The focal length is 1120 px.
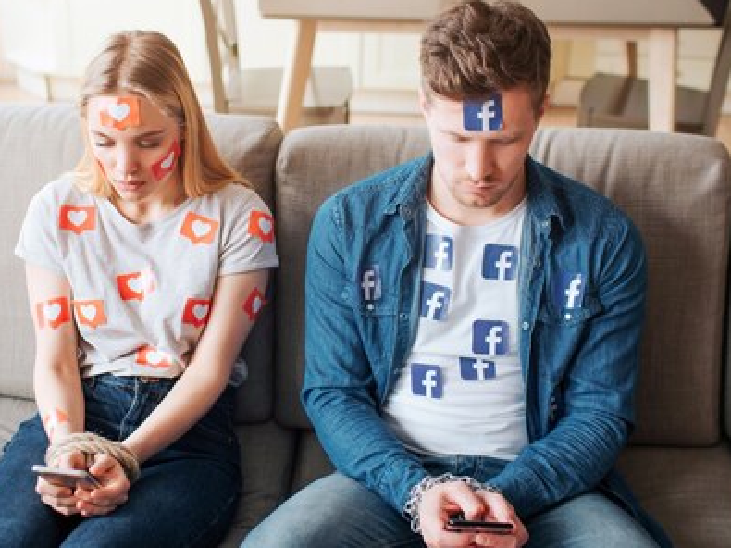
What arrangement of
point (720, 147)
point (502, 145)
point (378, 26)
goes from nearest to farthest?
point (502, 145)
point (720, 147)
point (378, 26)

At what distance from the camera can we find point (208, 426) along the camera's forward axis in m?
1.72

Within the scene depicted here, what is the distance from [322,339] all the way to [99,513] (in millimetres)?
412

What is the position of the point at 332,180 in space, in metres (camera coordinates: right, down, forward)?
(-0.05, -0.15, 1.81)

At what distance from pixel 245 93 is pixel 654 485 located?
6.59 ft

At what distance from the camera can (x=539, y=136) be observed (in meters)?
1.84

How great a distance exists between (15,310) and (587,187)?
0.96 m

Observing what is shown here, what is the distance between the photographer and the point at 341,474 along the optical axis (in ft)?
5.32

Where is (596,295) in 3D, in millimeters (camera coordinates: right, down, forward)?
(329, 30, 1625)

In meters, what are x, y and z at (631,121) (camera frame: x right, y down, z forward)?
(0.76, -0.44, 3.26)

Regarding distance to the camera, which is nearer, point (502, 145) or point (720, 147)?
point (502, 145)

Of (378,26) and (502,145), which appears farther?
(378,26)

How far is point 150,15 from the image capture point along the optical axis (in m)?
4.43

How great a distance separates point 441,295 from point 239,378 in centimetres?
39

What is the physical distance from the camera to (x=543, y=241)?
1606 millimetres

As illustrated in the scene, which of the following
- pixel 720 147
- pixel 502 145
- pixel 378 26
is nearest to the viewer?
pixel 502 145

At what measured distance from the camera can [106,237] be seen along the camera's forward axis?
1.70 metres

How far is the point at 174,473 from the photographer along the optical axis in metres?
1.61

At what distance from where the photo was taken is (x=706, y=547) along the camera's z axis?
165 cm

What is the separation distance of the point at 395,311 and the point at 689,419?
55 centimetres

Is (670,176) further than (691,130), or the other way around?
(691,130)

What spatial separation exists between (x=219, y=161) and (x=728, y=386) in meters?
0.90

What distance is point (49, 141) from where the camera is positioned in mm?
1849
